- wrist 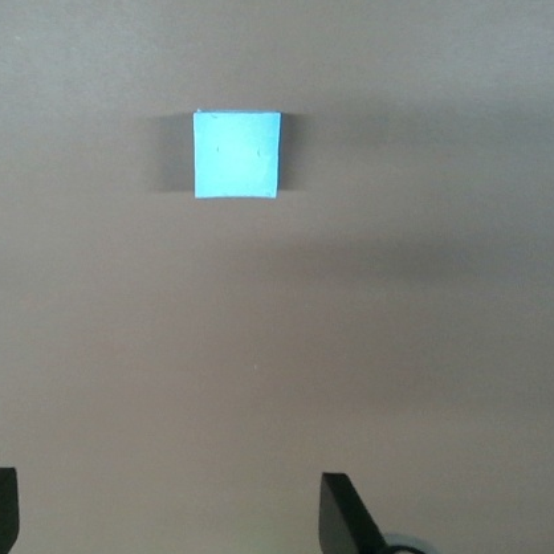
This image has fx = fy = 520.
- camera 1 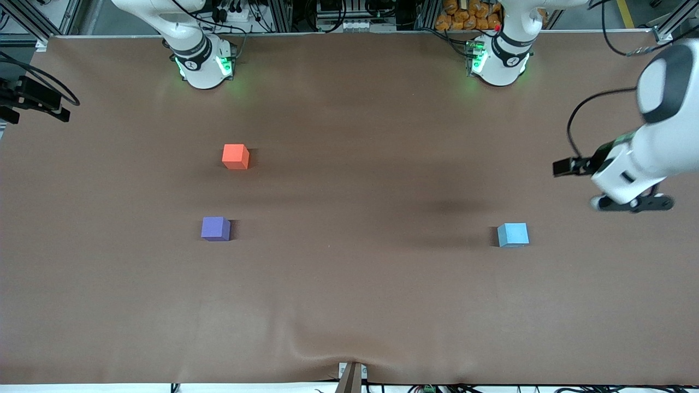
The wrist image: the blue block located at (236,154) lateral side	Right
